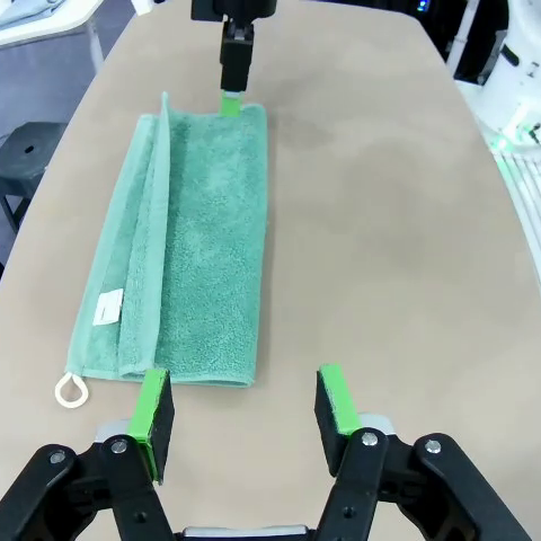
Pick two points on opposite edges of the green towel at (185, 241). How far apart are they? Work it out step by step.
Actual span ≈ 17.0 cm
Edge pixels: (102, 234), (262, 248)
Span in pixels = √((262 − 102)² + (248 − 234)²) = 161 px
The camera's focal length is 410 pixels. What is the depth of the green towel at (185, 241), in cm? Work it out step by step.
Distance = focal length × actual span / span in pixels = 410 × 17.0 / 161 = 43.3 cm
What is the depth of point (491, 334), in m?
0.355
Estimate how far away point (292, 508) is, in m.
0.285
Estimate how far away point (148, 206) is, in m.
0.430
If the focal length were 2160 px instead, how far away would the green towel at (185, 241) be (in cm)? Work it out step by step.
Distance = focal length × actual span / span in pixels = 2160 × 17.0 / 161 = 228.1 cm
